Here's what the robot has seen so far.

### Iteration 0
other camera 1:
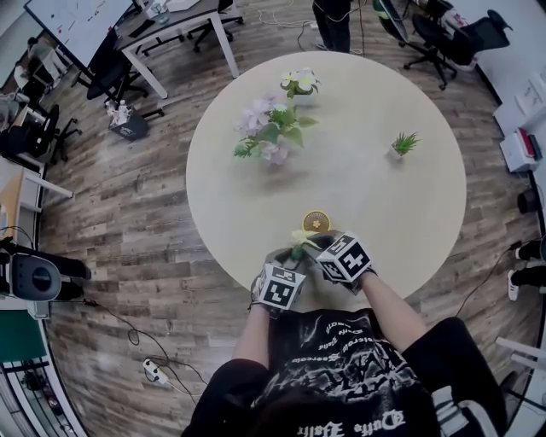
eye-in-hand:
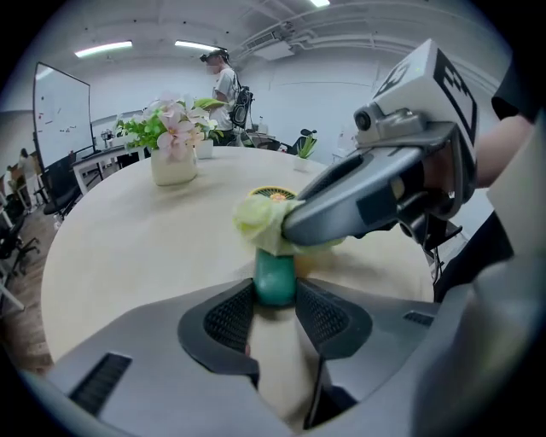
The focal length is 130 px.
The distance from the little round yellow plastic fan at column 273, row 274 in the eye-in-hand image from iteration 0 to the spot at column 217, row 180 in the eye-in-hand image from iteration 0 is 27 centimeters.

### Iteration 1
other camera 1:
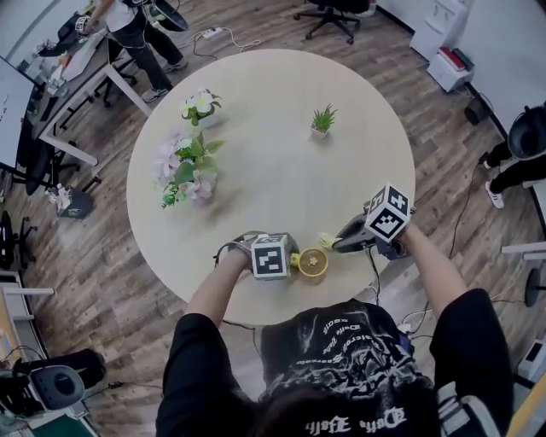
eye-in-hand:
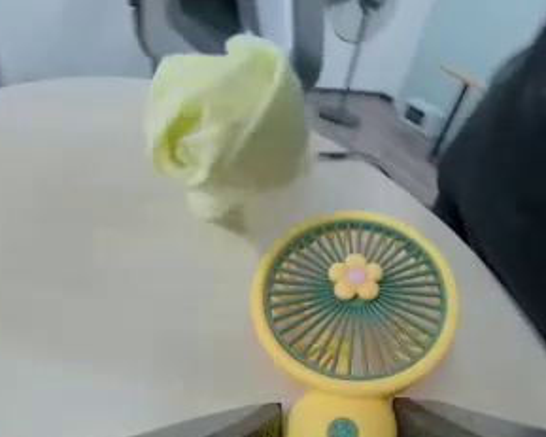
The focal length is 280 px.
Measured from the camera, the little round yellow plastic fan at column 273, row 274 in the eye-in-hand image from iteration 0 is 10 centimeters away.
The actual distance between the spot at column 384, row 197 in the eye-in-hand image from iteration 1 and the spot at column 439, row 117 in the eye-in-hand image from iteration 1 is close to 245 centimeters.
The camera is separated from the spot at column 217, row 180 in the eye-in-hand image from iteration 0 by 29 centimeters.
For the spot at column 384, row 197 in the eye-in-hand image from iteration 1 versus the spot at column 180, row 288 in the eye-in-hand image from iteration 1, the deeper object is the spot at column 384, row 197 in the eye-in-hand image from iteration 1.
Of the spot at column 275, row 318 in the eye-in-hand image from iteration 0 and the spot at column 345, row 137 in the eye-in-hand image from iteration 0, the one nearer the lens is the spot at column 275, row 318 in the eye-in-hand image from iteration 0.
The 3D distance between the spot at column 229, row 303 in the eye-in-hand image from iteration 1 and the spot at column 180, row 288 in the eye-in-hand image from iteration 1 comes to 3 centimeters.
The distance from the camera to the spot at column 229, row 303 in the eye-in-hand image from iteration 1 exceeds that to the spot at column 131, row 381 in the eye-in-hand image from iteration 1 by 3 centimeters.
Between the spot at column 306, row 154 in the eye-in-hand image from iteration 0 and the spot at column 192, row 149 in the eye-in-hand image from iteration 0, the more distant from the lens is the spot at column 306, row 154 in the eye-in-hand image from iteration 0.
